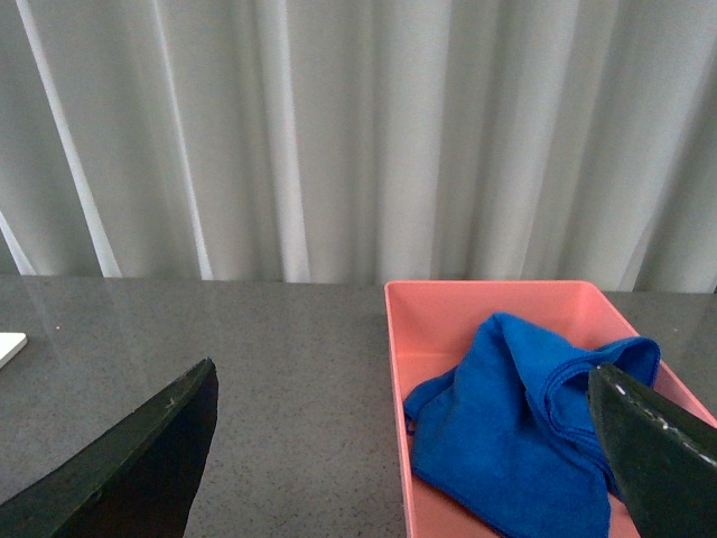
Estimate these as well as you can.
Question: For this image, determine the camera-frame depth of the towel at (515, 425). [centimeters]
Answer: 41 centimeters.

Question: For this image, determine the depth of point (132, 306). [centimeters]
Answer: 65 centimeters.

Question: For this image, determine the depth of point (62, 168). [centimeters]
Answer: 66 centimeters.

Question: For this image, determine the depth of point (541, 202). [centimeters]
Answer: 64 centimeters.

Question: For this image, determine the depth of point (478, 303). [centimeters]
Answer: 54 centimeters.

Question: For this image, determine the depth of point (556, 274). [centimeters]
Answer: 73 centimeters.

